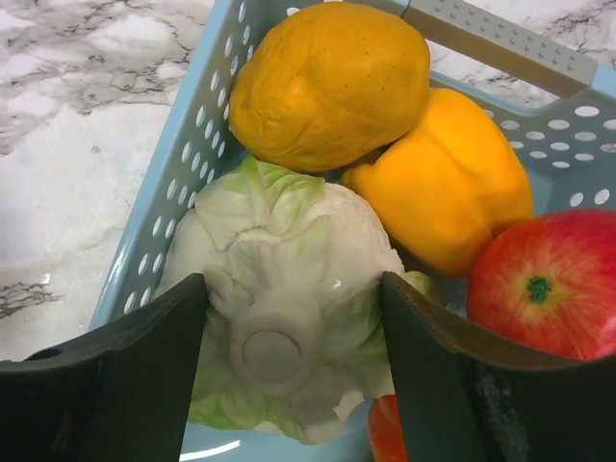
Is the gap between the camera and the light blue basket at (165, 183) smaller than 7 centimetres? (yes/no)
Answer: No
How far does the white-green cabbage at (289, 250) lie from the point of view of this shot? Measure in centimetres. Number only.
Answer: 13.5
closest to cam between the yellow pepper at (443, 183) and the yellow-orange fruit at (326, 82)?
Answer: yellow-orange fruit
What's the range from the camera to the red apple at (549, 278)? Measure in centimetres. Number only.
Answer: 12.2
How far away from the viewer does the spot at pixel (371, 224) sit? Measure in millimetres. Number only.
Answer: 146
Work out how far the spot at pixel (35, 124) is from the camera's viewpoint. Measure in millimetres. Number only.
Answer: 201
